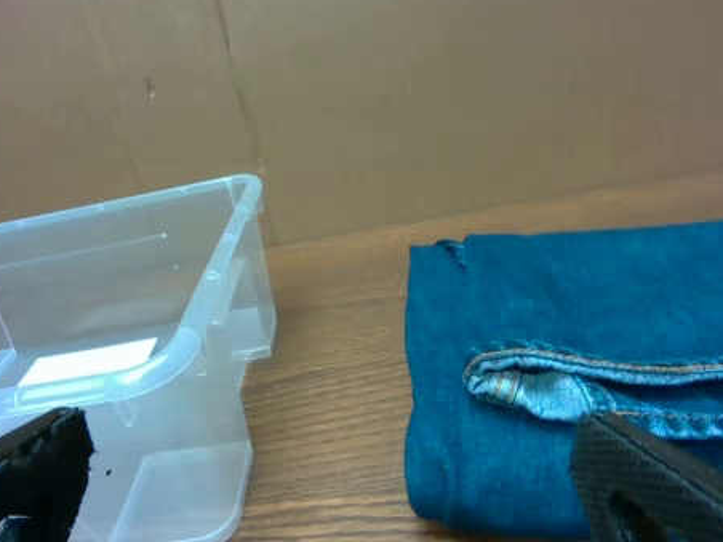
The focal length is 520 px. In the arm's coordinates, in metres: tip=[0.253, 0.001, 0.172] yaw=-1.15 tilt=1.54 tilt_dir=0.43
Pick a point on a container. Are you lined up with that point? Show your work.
Container: at (208, 288)
Going straight down, the gripper lands: below the picture
Gap right in the picture ≈ -0.080 m
Gap up in the picture ≈ 0.174 m
Picture right, in the arm's axes = (cos(yaw), sin(yaw)) = (cos(-1.15), sin(-1.15)) = (0.408, -0.913)
Picture up, in the arm's axes = (-sin(yaw), cos(yaw)) = (0.913, 0.408)
Move = gap right × picture right + gap up × picture up = -0.080 × (0.408, -0.913) + 0.174 × (0.913, 0.408) = (0.126, 0.144) m
Target = tip + move = (0.253, 0.001) + (0.126, 0.144) = (0.379, 0.145) m
Length of the move = √(0.126² + 0.144²) = 0.191 m
Lined up (within 0.02 m)? 0.191 ≥ 0.02, so no
